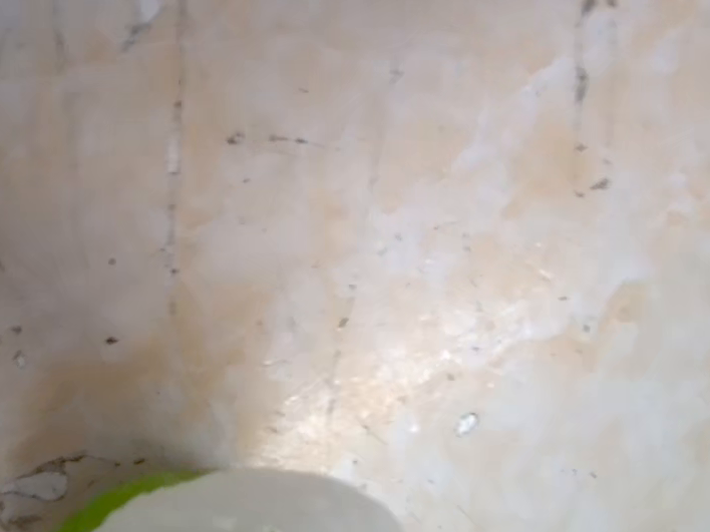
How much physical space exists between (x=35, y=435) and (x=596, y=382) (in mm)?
173

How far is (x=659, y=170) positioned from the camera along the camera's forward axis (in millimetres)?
223

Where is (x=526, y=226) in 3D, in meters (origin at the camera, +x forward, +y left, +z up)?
(0.211, -0.052, 0.010)

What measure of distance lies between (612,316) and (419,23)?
0.349 feet

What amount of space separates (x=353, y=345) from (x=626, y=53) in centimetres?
11.6

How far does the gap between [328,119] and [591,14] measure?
0.085m

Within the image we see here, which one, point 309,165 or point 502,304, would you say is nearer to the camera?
point 309,165

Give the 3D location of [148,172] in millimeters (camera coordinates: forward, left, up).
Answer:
(173, 53, 22)

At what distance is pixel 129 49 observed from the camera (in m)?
0.169

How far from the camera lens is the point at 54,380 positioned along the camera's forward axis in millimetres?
171

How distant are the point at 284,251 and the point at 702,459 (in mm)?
169

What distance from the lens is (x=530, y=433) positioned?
22.0 cm

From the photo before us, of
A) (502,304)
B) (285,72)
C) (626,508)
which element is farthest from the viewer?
(626,508)

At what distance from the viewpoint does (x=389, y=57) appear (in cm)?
19.1

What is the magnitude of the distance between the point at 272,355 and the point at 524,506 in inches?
3.98

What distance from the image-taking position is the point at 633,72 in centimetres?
21.6

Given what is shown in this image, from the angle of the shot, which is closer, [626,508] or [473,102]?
[473,102]

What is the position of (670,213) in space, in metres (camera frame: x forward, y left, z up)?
(0.226, -0.101, 0.014)

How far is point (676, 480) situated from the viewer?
0.242 metres

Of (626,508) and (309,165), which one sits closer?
(309,165)

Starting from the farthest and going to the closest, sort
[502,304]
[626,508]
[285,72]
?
[626,508] → [502,304] → [285,72]

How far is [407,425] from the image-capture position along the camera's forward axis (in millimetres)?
205

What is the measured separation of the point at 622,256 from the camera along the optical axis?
0.732ft
